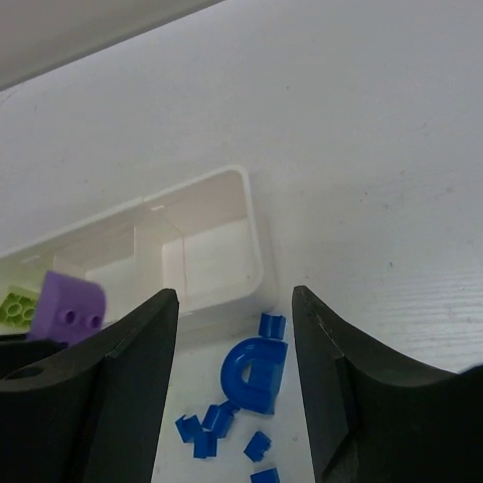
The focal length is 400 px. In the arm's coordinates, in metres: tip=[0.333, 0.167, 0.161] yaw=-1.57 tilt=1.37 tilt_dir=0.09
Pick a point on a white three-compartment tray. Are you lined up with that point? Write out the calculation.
White three-compartment tray: at (193, 238)
Spot straight below the gripper: (329, 362)
Gap right in the picture: about -0.105 m
Gap up in the picture: about 0.111 m
Picture right, in the arm's axes = (cos(yaw), sin(yaw)) = (cos(-1.57), sin(-1.57)) = (0.001, -1.000)
Picture up, in the arm's axes = (-sin(yaw), cos(yaw)) = (1.000, 0.001)
Move = gap right * picture right + gap up * picture up = -0.105 * (0.001, -1.000) + 0.111 * (1.000, 0.001) = (0.111, 0.105) m
New position = tip + move = (0.333, 0.167) + (0.111, 0.105) = (0.444, 0.272) m
Length of the move = sqrt(0.111^2 + 0.105^2) = 0.153 m
Lined up (within 0.02 m)? 0.153 >= 0.02, so no
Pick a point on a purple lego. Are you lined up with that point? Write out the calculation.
Purple lego: at (70, 306)
Spot straight below the gripper: (329, 362)
Gap right in the picture: about -0.104 m
Gap up in the picture: about 0.016 m
Picture right, in the arm's axes = (cos(yaw), sin(yaw)) = (cos(-1.57), sin(-1.57)) = (0.001, -1.000)
Picture up, in the arm's axes = (-sin(yaw), cos(yaw)) = (1.000, 0.001)
Move = gap right * picture right + gap up * picture up = -0.104 * (0.001, -1.000) + 0.016 * (1.000, 0.001) = (0.016, 0.104) m
New position = tip + move = (0.333, 0.167) + (0.016, 0.104) = (0.349, 0.271) m
Length of the move = sqrt(0.016^2 + 0.104^2) = 0.105 m
Lined up (within 0.02 m)? 0.105 >= 0.02, so no
